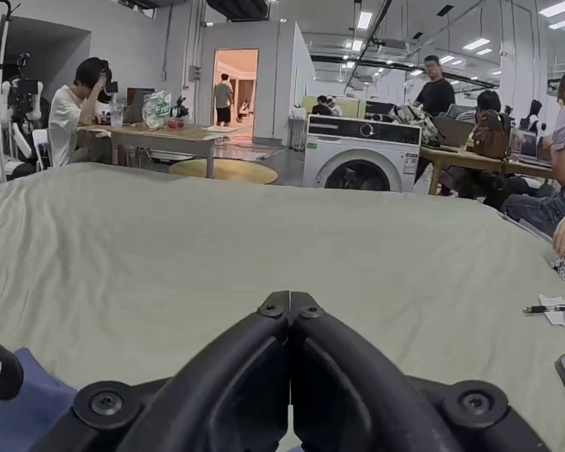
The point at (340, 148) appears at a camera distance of 4.1 ft.
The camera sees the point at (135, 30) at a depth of 13.2 ft.
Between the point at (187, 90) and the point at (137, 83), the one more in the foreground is the point at (137, 83).
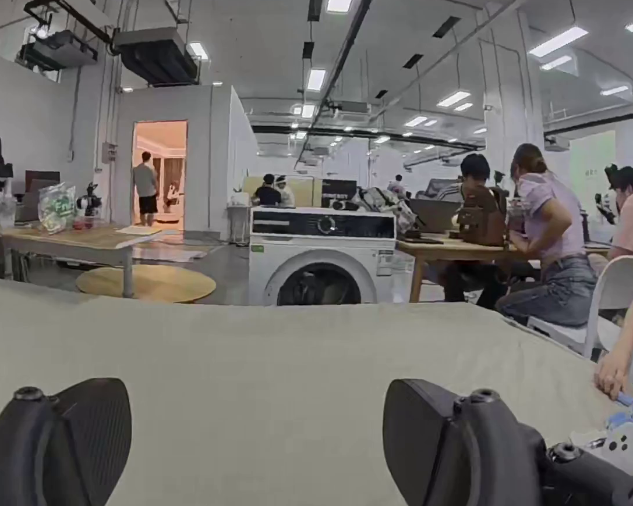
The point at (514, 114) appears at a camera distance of 18.1 ft.
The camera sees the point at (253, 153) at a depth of 24.9 ft.
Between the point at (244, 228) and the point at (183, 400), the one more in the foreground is the point at (183, 400).
